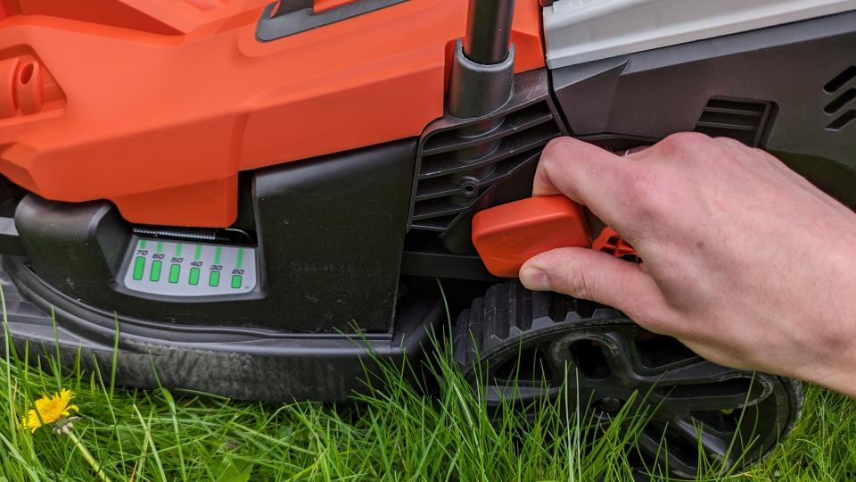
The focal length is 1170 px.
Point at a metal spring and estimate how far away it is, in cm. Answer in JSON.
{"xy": [193, 234], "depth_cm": 58.5}
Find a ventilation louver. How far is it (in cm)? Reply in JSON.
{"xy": [489, 168], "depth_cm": 53.3}
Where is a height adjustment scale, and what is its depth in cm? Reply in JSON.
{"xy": [190, 269], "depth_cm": 58.5}
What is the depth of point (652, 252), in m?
0.487
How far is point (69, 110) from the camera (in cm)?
56.2
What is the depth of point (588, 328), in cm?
53.7
